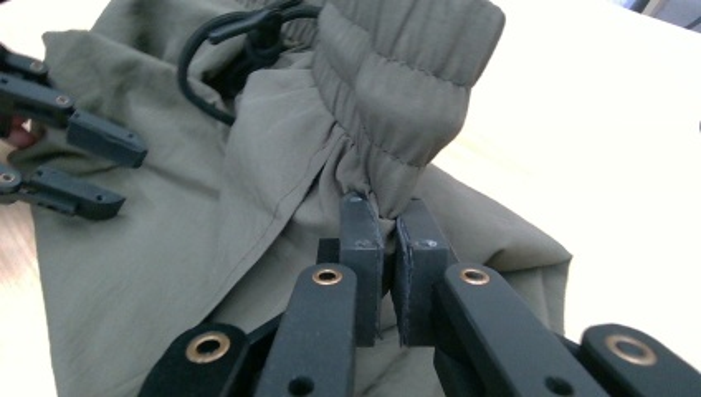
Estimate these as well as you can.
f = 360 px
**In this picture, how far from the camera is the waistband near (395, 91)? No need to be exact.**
Looks like 0.09 m.

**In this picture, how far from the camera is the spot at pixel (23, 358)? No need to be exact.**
Looks like 0.17 m.

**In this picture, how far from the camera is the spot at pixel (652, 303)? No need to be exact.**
Looks like 0.16 m.

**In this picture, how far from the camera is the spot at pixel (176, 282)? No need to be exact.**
Looks like 0.20 m.

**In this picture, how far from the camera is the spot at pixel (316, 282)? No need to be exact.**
Looks like 0.07 m.

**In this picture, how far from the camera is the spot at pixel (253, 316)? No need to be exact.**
Looks like 0.18 m.

